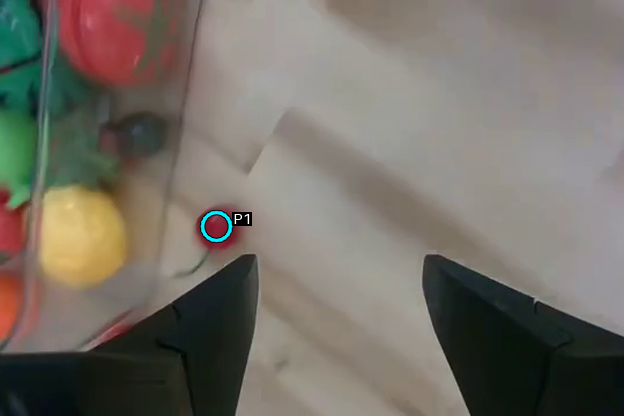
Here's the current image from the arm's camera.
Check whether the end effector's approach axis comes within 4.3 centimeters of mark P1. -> Nope
